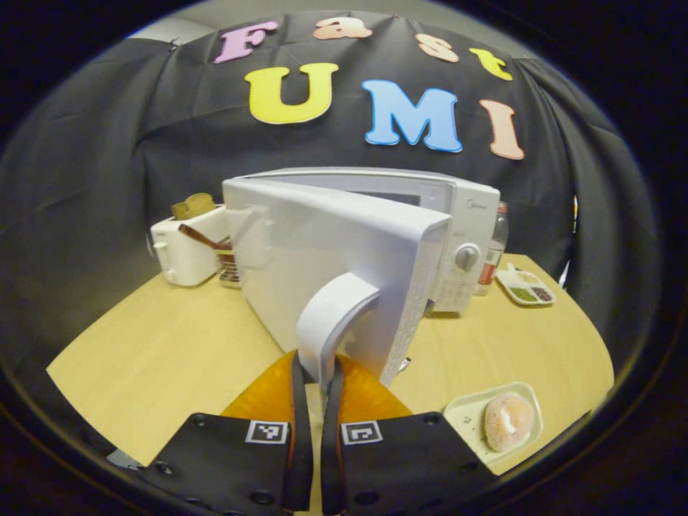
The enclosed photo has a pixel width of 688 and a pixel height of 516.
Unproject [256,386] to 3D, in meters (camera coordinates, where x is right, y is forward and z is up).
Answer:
(-0.042, 0.093, -0.075)

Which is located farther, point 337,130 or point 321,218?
point 337,130

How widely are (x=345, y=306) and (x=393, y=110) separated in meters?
0.851

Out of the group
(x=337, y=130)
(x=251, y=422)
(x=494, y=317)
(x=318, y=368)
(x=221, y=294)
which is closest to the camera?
(x=251, y=422)

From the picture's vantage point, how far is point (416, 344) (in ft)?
1.116

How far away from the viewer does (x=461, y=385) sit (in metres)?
0.253

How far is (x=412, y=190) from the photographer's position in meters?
0.314

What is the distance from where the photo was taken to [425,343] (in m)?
0.340

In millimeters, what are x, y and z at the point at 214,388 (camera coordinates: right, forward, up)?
(-170, 227, -205)

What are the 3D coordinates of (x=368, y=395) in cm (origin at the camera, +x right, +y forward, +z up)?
(1.4, 9.1, -7.4)

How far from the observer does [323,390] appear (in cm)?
11.1

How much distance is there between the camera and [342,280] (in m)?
0.117

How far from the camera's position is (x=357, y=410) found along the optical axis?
0.261 ft

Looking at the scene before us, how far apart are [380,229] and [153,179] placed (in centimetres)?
105.7

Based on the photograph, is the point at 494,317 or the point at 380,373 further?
the point at 494,317

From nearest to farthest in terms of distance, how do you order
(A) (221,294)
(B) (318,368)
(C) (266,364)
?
(B) (318,368), (C) (266,364), (A) (221,294)

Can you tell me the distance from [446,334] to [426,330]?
3.9 cm

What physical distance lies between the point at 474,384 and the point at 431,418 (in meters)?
0.286

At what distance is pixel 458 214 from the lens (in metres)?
0.307

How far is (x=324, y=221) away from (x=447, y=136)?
847 mm

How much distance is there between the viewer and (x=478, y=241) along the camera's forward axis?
323 millimetres

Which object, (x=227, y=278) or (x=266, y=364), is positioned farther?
(x=227, y=278)

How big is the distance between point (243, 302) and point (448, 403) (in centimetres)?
42.4
